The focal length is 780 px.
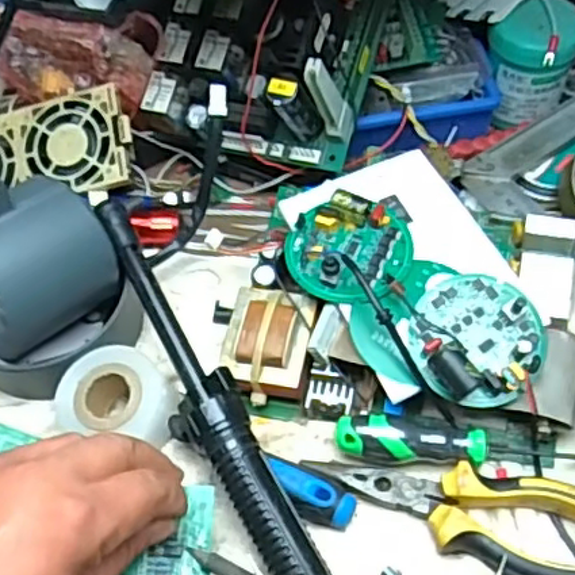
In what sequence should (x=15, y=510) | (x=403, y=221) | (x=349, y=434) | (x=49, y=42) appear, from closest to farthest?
1. (x=15, y=510)
2. (x=349, y=434)
3. (x=403, y=221)
4. (x=49, y=42)

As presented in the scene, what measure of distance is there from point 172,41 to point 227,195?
10.7cm

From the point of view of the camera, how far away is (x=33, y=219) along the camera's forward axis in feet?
1.36

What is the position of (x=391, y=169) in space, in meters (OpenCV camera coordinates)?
(0.063, -0.071, 0.475)

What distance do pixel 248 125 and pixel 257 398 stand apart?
174 millimetres

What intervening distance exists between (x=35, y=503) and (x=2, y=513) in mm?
12

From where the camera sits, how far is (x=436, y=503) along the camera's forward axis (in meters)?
0.39

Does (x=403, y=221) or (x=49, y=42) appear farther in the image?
(x=49, y=42)

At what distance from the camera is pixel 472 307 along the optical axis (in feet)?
1.37

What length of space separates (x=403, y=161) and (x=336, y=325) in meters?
0.12

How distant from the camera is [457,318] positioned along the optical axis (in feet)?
1.36

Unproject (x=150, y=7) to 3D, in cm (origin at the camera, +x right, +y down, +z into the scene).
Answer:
(-8.5, -17.5, 50.0)

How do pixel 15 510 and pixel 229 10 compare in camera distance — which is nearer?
pixel 15 510

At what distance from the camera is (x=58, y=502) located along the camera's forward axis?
0.943ft

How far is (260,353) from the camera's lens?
16.79 inches

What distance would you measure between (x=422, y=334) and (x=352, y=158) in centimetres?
15.8

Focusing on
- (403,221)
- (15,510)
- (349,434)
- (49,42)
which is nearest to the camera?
(15,510)

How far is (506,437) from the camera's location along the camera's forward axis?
422 mm

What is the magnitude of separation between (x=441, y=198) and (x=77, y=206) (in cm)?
20.8

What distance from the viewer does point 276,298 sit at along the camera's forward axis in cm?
44.4

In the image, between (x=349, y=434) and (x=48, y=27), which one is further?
(x=48, y=27)

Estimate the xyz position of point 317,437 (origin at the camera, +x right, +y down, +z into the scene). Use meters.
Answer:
(0.016, 0.083, 0.430)

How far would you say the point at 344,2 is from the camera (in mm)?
499
